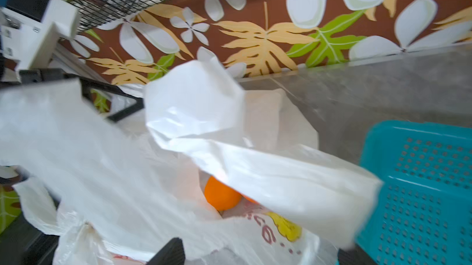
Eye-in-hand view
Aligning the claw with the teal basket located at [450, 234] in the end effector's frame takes 26.5 cm right and 14.8 cm down.
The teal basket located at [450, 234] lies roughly 33.0 cm from the fingertips.
